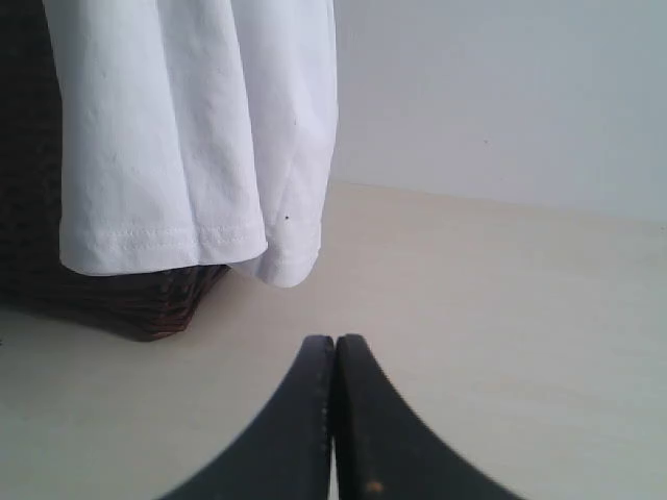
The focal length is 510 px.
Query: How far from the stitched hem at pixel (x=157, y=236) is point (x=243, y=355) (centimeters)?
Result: 15.9 centimeters
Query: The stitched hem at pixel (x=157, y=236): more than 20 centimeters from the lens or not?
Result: yes
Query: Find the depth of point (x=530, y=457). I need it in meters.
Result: 0.329 meters
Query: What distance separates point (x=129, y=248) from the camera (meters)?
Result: 0.243 meters
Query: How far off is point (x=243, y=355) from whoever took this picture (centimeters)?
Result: 37.7 centimeters
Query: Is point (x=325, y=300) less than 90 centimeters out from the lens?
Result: yes
